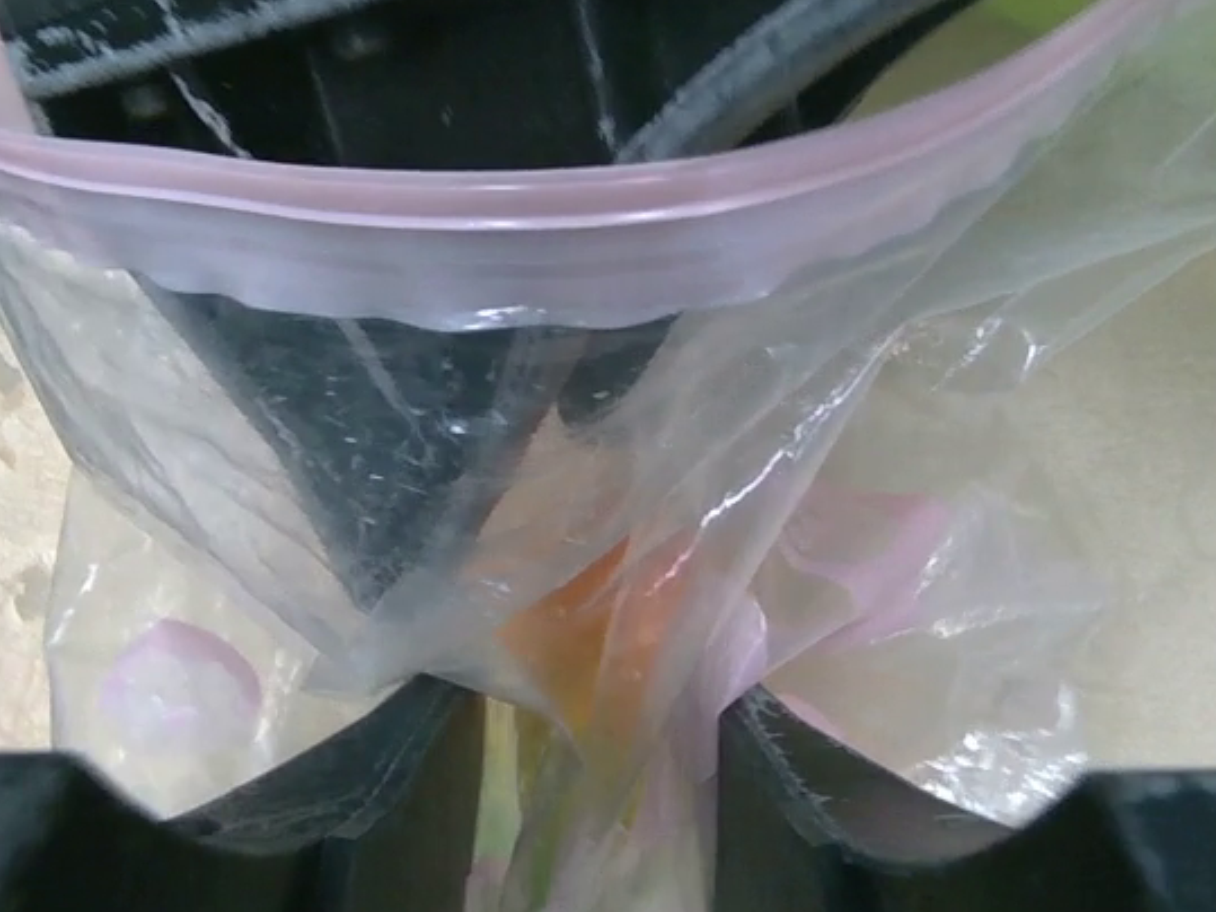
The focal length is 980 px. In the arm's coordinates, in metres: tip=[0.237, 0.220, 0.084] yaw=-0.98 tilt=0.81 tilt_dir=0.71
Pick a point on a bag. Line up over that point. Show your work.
Bag: at (499, 475)
Going straight down, the gripper lands at: (584, 656)
Gap right in the picture ≈ -0.005 m
Gap up in the picture ≈ 0.026 m
Picture right, in the arm's axes = (cos(yaw), sin(yaw)) = (cos(-0.98), sin(-0.98)) = (0.557, -0.830)
Picture up, in the arm's axes = (-sin(yaw), cos(yaw)) = (0.830, 0.557)
Move = gap right * picture right + gap up * picture up = -0.005 * (0.557, -0.830) + 0.026 * (0.830, 0.557) = (0.019, 0.019) m
Goal = tip + move = (0.237, 0.220) + (0.019, 0.019) = (0.256, 0.239) m
Length of the move = sqrt(0.019^2 + 0.019^2) = 0.027 m
Lined up before the move (within 0.02 m)? 0.027 >= 0.02, so no
